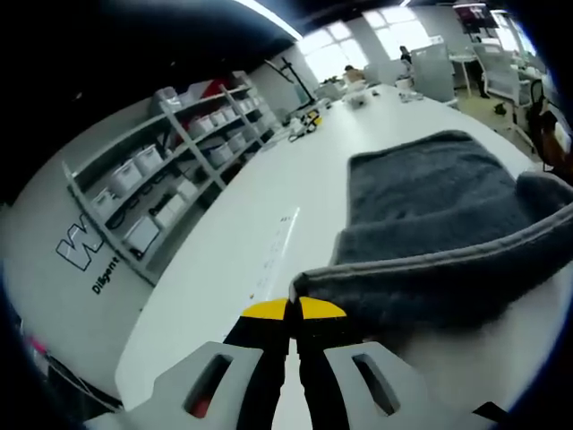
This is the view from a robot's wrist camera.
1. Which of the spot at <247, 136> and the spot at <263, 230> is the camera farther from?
the spot at <247, 136>
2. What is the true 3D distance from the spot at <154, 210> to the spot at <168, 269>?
201.9 centimeters
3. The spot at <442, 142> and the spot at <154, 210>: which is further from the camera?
the spot at <154, 210>
